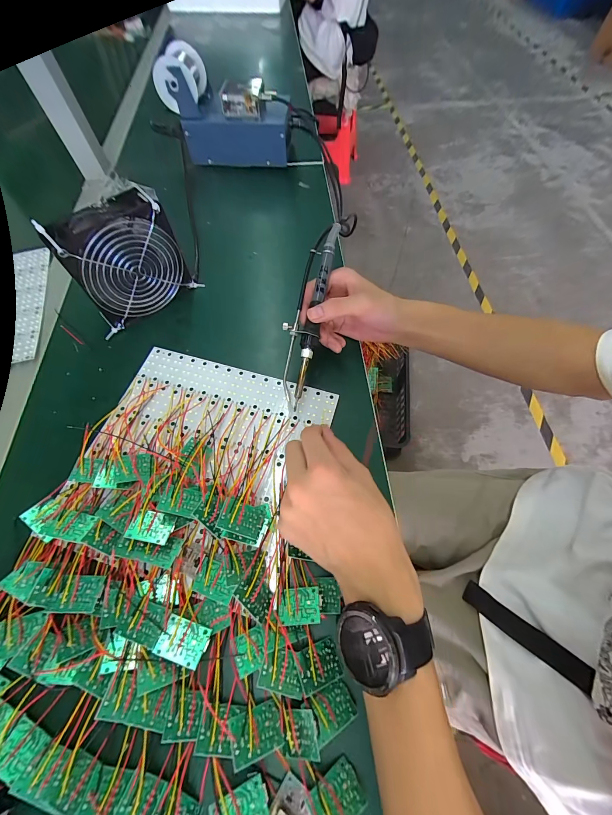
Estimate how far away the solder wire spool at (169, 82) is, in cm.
48.8
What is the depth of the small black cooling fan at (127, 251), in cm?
36.3
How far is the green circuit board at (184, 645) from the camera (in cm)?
23.2
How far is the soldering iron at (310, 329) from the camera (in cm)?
34.3
